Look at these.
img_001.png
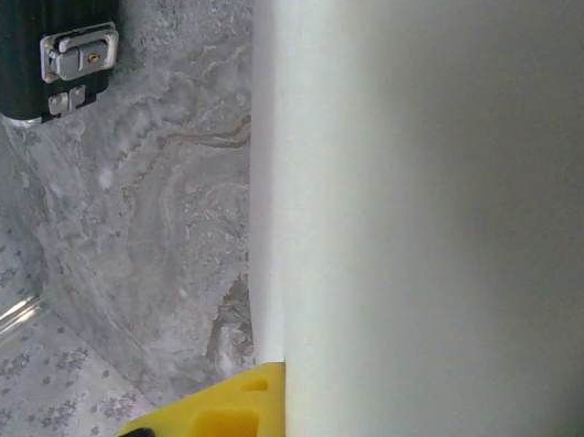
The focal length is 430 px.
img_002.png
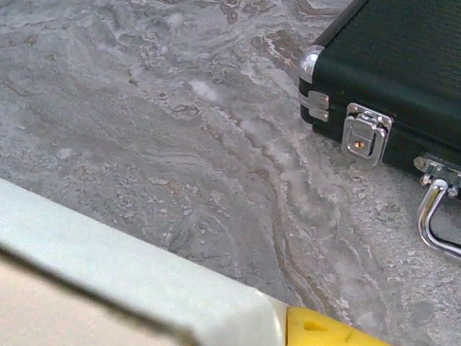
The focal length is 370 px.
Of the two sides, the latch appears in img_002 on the right.
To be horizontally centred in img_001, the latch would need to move right.
